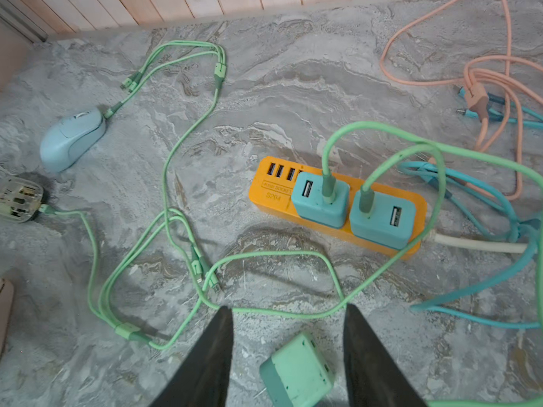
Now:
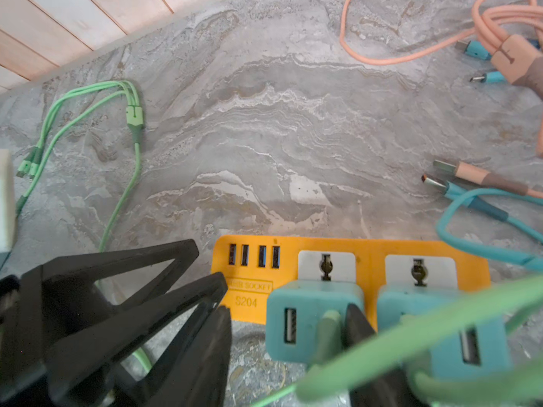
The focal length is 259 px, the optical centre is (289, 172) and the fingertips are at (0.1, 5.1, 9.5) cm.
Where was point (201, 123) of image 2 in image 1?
[266, 89]
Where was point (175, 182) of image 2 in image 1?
[238, 122]
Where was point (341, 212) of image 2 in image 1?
[347, 169]
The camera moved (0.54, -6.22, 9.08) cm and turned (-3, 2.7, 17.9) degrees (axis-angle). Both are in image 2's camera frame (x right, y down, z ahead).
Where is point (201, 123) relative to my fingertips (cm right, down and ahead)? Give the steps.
Match in image 1: (266, 89)
Lens distortion: small, but non-square pixels can throw off triangulation
Estimated depth ≈ 25.7 cm
Right of the camera ≈ -8.8 cm
Down from the camera ≈ -4.6 cm
Offset = (right, down, depth) - fingertips = (-8.8, -4.6, 25.7) - (0.1, 5.1, 9.5) = (-8.9, -9.7, 16.2) cm
Would closing now pinch that exact spot? no
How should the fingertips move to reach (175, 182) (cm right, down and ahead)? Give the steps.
Match in image 1: (238, 122)
Lens distortion: small, but non-square pixels can throw off triangulation
Estimated depth ≈ 24.8 cm
Right of the camera ≈ -10.9 cm
Down from the camera ≈ 0.8 cm
Offset = (right, down, depth) - fingertips = (-10.9, 0.8, 24.8) - (0.1, 5.1, 9.5) = (-11.0, -4.3, 15.3) cm
Would closing now pinch that exact spot? no
